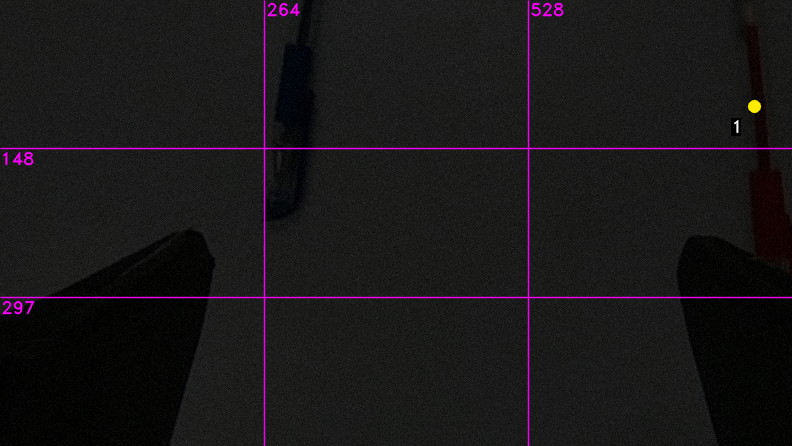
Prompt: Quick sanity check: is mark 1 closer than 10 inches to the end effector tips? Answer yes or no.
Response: Yes

